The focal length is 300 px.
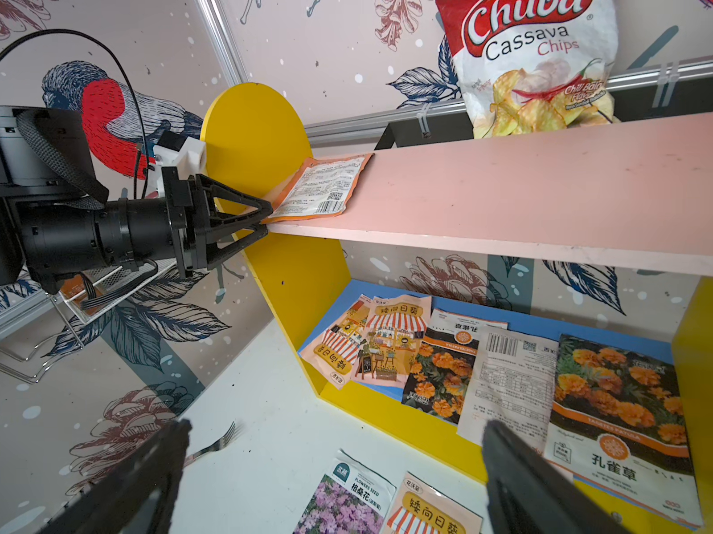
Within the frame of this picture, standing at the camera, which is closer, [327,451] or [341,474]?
[341,474]

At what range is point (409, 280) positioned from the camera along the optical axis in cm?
82.7

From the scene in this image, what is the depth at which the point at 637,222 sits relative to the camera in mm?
203

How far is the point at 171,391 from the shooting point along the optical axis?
0.71 m

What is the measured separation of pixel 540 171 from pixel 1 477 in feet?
3.06

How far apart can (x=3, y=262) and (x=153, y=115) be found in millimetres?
530

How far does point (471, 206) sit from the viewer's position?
267 millimetres

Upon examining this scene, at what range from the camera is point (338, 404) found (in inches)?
23.72

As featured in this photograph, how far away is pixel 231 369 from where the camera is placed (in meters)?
0.75

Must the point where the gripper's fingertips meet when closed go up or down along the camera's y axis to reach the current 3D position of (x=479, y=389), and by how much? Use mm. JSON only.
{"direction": "down", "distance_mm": 100}

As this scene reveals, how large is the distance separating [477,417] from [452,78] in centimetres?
48.2

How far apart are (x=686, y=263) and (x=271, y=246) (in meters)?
0.42

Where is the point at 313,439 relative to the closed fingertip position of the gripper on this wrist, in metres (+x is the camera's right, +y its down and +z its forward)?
(-0.076, 0.256, 0.471)

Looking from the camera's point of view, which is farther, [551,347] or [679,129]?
[551,347]

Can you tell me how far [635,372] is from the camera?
1.291ft

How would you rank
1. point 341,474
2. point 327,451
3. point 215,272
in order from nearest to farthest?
point 341,474
point 327,451
point 215,272

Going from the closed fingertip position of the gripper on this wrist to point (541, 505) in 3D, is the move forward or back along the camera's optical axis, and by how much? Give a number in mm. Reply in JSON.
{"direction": "back", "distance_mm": 26}

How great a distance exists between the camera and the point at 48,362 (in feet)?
1.70

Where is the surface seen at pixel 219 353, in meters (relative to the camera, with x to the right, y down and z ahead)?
(-0.384, 0.223, 0.806)

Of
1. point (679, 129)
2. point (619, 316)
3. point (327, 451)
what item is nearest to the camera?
point (679, 129)

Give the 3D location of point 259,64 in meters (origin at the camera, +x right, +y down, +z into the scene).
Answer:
(-0.227, -0.436, 0.669)

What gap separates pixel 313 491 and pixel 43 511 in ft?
1.83

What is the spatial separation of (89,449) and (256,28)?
91.1 centimetres

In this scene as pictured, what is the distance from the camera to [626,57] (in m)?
0.40

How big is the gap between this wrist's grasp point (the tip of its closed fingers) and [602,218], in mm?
222

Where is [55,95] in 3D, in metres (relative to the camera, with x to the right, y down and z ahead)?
(-0.523, -0.278, 0.472)
